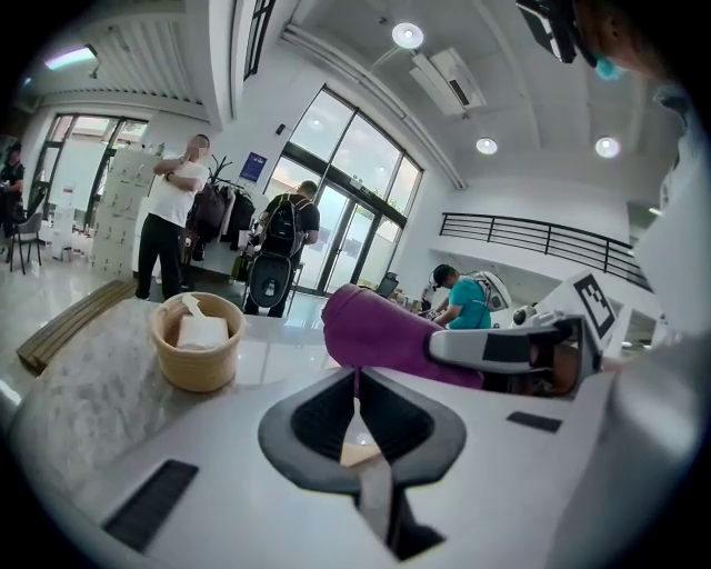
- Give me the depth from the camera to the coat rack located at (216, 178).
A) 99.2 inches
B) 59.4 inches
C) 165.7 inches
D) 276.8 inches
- B
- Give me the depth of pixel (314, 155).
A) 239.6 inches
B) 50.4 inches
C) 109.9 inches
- C
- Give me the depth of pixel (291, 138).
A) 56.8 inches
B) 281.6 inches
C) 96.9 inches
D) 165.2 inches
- C
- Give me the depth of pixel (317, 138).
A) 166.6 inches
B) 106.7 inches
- B
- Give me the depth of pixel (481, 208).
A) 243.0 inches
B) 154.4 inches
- B
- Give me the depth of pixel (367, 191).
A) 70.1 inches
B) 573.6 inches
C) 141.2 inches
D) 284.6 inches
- C
